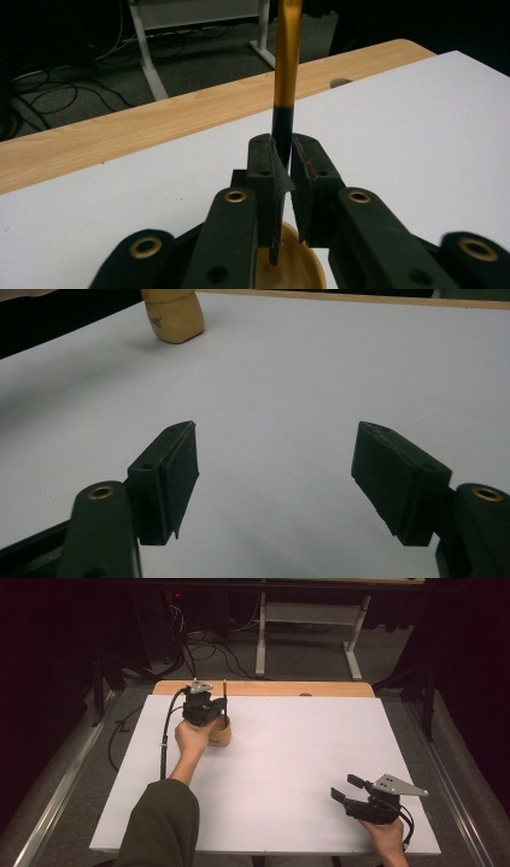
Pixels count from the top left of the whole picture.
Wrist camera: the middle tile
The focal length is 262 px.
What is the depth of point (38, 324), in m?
0.566
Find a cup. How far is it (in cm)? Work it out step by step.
Pixel: (175, 316)
Edges: (150, 319), (200, 306)
Apparent size = sqrt((200 - 150)^2 + (319 - 306)^2) = 52 px
True size ≈ 7.2 cm
Depth = focal length * true size / apparent size = 262 * 7.2 / 52 = 36.3 cm
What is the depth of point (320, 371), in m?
0.264
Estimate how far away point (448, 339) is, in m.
0.270
